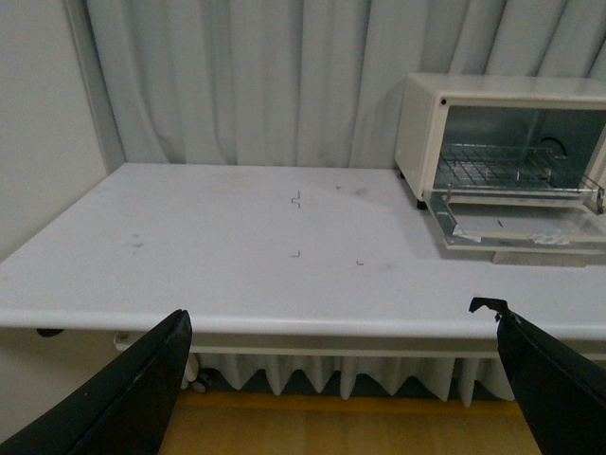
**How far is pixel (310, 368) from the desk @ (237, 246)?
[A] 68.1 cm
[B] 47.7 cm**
B

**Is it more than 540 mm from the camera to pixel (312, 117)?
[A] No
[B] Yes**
B

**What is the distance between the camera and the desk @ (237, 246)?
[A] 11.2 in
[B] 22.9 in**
B

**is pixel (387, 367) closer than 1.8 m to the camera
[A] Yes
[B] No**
A

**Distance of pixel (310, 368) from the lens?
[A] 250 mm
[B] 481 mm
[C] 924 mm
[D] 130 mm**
C

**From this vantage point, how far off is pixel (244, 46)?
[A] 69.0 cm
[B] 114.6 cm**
A

